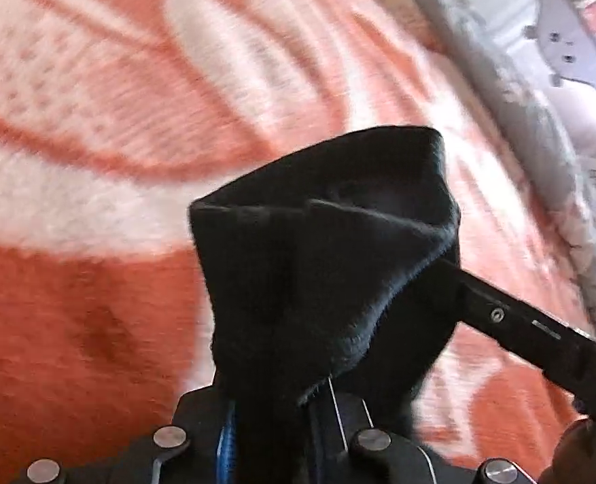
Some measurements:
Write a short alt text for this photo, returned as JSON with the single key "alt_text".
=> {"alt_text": "A gripper holding a piece of dark fabric above a patterned orange and cream blanket"}
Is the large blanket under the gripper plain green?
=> No, the blanket is patterned in orange and cream rather than plain green.
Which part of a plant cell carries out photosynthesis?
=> The chloroplast
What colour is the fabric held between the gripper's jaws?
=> Black
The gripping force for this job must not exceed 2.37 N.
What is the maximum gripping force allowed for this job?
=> The maximum gripping force allowed is 2.37 N.
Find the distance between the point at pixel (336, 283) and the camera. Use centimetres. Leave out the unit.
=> 10.0
